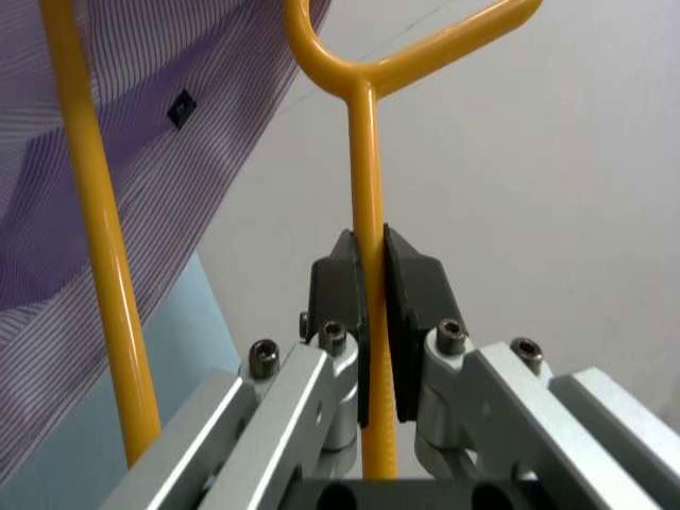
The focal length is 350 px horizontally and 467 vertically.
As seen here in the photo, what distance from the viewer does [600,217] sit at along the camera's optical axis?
0.656m

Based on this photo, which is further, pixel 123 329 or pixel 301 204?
pixel 301 204

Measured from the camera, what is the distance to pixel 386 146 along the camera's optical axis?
0.633m

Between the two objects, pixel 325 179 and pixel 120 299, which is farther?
pixel 325 179

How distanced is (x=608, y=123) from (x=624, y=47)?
12.4 cm

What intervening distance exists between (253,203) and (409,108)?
31.4 cm

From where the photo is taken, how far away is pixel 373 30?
64.4cm

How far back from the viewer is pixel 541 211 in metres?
0.647

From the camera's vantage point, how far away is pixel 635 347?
0.645 meters

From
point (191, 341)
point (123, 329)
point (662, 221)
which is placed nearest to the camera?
point (123, 329)

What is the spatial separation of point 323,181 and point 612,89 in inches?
23.05

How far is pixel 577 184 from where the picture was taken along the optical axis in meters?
0.655

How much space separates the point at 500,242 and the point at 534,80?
0.818 ft

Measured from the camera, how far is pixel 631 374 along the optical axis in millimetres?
641

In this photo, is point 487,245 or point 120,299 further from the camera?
point 487,245

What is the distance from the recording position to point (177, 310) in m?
0.490

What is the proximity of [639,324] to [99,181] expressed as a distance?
33.55 inches

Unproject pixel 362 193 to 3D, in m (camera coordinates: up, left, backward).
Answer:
(0.017, -0.009, -0.122)

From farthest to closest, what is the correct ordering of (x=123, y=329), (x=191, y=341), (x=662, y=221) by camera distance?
(x=662, y=221)
(x=191, y=341)
(x=123, y=329)

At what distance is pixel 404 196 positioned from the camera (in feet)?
2.057

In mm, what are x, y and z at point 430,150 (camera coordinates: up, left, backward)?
(149, -173, -636)

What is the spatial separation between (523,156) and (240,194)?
528 millimetres

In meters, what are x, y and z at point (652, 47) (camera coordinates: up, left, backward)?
(0.314, -0.628, -0.681)
